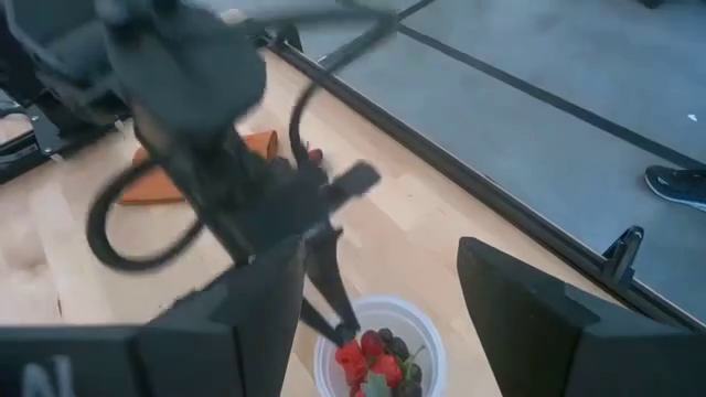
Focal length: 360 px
tool-frame up/down offset to the cup at (380, 342)	down by 0.180m
the cup at (380, 342) distance along gripper axis	0.159m
